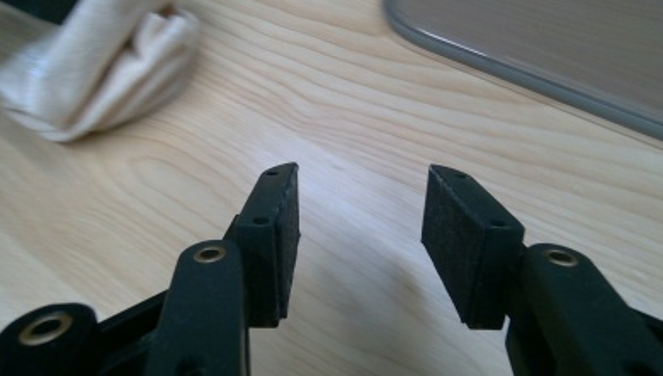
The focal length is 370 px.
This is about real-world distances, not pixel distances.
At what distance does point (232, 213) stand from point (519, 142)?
114 millimetres

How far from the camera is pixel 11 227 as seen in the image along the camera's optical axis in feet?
0.432

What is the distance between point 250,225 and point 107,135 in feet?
0.382

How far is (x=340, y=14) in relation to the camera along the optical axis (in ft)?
0.630

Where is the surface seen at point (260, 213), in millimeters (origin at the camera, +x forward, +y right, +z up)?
(75, -14, -5)

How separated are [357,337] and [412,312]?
0.018 meters

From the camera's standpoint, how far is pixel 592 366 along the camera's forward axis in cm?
4.6

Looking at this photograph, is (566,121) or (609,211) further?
(566,121)

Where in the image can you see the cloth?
(101, 55)

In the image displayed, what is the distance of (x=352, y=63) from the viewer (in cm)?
17.2

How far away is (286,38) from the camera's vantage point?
7.21 inches

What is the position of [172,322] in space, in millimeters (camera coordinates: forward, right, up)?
(52, -22, -19)

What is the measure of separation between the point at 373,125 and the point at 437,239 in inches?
2.84

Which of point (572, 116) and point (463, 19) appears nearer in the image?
point (572, 116)

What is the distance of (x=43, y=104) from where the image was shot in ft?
0.447

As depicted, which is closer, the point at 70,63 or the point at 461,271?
the point at 461,271

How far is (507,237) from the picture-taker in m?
0.069

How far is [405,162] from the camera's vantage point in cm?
14.2
